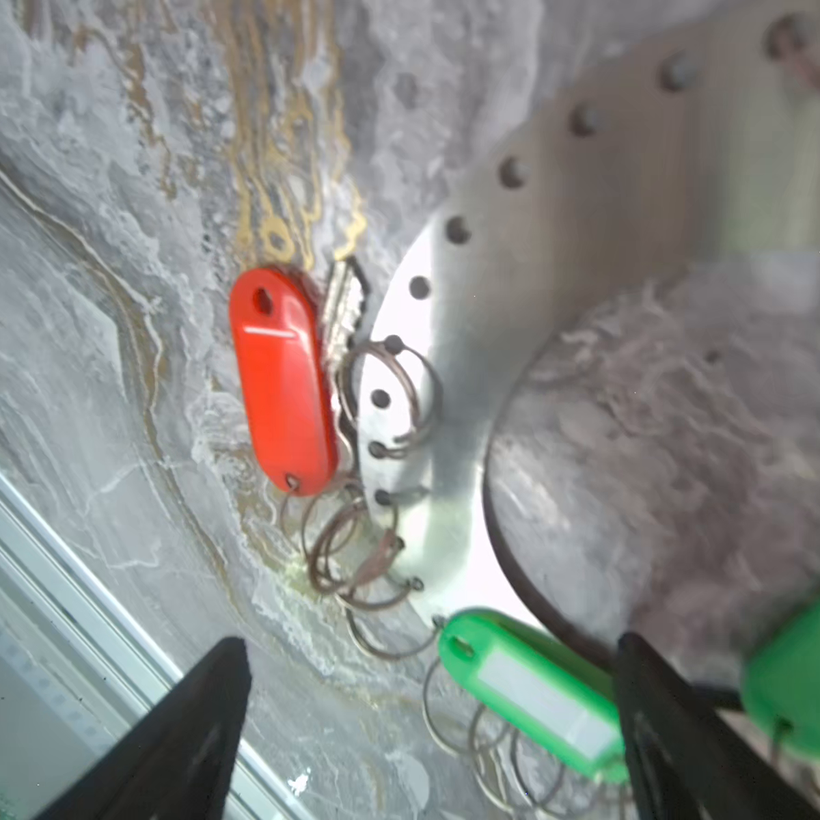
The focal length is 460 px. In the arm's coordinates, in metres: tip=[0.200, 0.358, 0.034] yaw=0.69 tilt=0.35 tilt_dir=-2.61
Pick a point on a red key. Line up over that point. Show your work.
Red key: at (283, 383)
Spot straight below the gripper: (447, 589)
Gap right in the image ≈ -0.036 m
Gap up in the image ≈ 0.047 m
Image right, in the arm's axes = (cos(yaw), sin(yaw)) = (cos(0.69), sin(0.69)) = (0.771, 0.637)
Image up, in the arm's axes = (-sin(yaw), cos(yaw)) = (-0.637, 0.771)
Move = gap right × image right + gap up × image up = -0.036 × (0.771, 0.637) + 0.047 × (-0.637, 0.771) = (-0.058, 0.013) m
Target = tip + move = (0.200, 0.358) + (-0.058, 0.013) = (0.142, 0.371) m
Distance to move = √((-0.058)² + 0.013²) = 0.059 m
Already lined up (within 0.02 m)? 0.059 ≥ 0.02, so no
